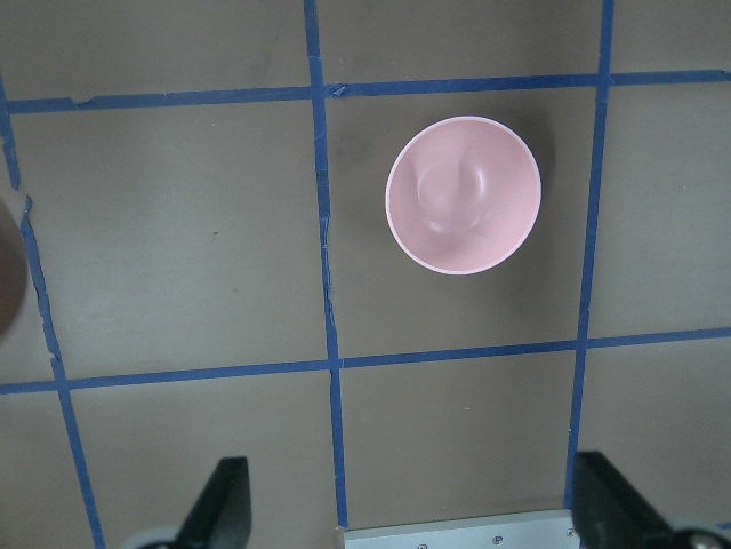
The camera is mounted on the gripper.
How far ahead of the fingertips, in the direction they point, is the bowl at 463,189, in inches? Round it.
12
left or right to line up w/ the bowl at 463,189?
right
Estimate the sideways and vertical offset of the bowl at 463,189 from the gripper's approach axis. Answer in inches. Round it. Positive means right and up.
3, 4
